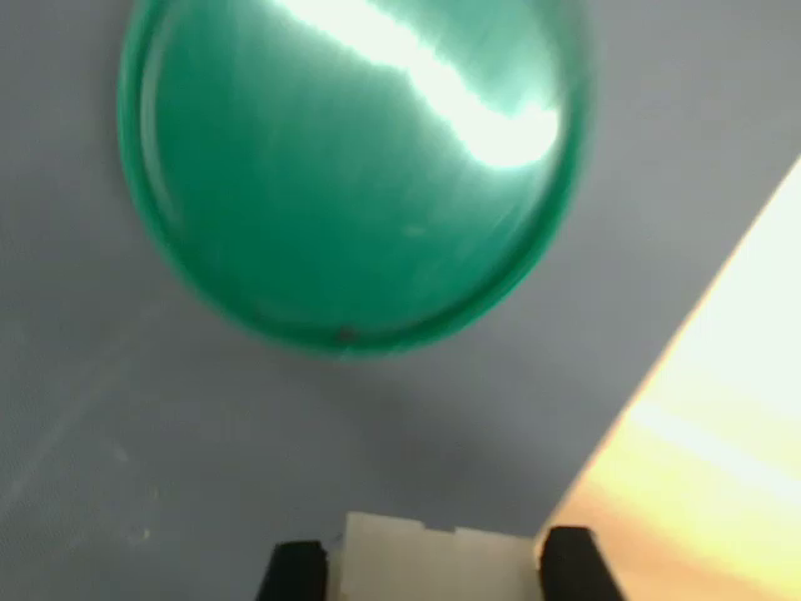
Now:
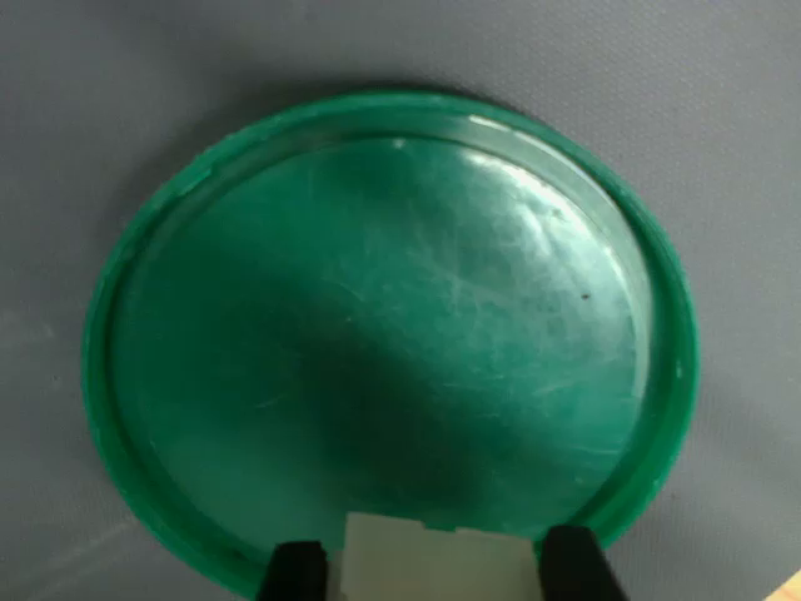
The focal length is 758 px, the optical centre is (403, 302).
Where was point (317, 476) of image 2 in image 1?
[303, 244]
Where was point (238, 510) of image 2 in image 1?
[248, 281]
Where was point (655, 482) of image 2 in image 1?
[554, 210]
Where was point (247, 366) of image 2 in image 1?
[238, 156]
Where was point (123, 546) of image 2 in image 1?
[167, 333]
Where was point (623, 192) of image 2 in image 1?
out of view
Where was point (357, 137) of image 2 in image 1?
out of view
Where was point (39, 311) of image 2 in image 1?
[88, 136]
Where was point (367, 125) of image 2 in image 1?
out of view
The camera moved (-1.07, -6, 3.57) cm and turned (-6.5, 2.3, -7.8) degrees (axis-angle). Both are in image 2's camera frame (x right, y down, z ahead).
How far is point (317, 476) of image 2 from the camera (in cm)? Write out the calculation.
Match in image 1: (303, 244)
Lens distortion: small
Without the rotation = (303, 244) rotated by (6.5, -2.3, 7.8) degrees = (285, 140)
Disparity in y = 140 - 476 = -336 px
Pixels from centre = 140 - 302 = -162 px
Depth = (focal length · move down - pixels from centre · move ahead) / disparity = (758 · (-6) - (-162) · 3.57) / (-336) = (-4548 - (-578.34)) / (-336) = -3969.66 / (-336) = 11.8 cm
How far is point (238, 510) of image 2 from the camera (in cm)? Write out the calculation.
Match in image 1: (248, 281)
Lens distortion: small
Without the rotation = (248, 281) rotated by (6.5, -2.3, 7.8) degrees = (224, 170)
Disparity in y = 170 - 510 = -340 px
Pixels from centre = 170 - 302 = -132 px
Depth = (focal length · move down - pixels from centre · move ahead) / disparity = (758 · (-6) - (-132) · 3.57) / (-340) = (-4548 - (-471.24)) / (-340) = -4076.76 / (-340) = 12.0 cm
